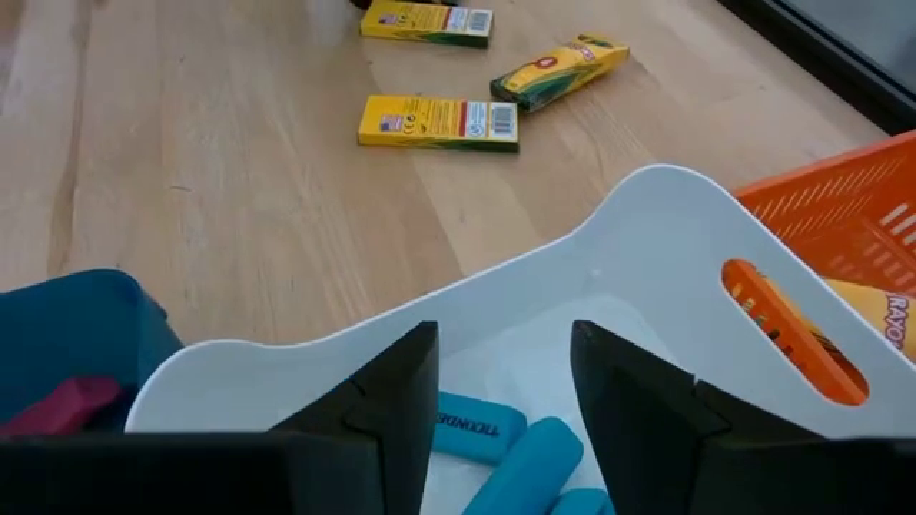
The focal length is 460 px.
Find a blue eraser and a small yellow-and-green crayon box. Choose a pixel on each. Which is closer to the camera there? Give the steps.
Blue eraser: at (481, 427), depth ≈ 17.9 cm
Small yellow-and-green crayon box: at (395, 20), depth ≈ 34.5 cm
Comparison: 17.9 < 34.5
Answer: blue eraser
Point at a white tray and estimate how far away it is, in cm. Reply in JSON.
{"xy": [627, 273], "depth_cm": 21.2}
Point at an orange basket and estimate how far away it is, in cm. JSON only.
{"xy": [837, 206], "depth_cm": 23.3}
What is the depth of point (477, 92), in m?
0.315
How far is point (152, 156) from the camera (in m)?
0.275
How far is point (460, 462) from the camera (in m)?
0.182
